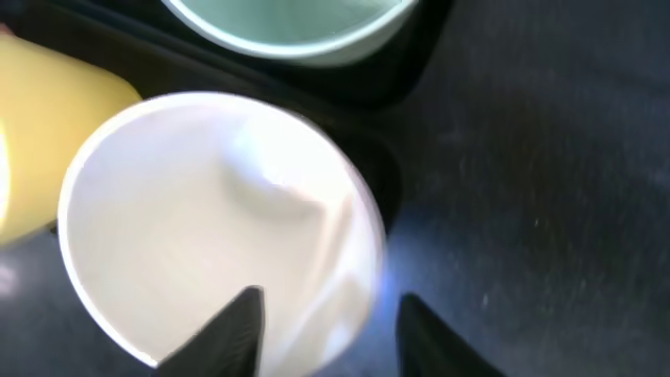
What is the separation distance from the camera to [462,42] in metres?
0.150

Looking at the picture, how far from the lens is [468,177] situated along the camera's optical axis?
0.529 feet

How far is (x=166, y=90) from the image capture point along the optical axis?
169 millimetres

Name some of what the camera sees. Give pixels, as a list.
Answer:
- white cup (209, 209)

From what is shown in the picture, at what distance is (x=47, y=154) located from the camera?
0.384 feet

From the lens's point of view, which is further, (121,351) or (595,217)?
(121,351)

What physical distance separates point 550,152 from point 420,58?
7.3cm

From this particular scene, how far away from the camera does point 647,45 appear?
5.62 inches

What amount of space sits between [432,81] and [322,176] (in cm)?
7.1

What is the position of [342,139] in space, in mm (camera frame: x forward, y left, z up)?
(164, -5, 25)

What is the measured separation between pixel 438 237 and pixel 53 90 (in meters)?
0.170

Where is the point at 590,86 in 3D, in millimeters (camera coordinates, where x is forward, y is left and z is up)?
(148, -112, 46)

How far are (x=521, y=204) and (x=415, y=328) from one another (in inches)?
4.46

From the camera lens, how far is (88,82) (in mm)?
141

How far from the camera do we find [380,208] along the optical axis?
16.9 centimetres

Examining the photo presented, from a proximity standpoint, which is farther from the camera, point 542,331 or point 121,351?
point 121,351

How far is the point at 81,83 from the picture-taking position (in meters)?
0.137
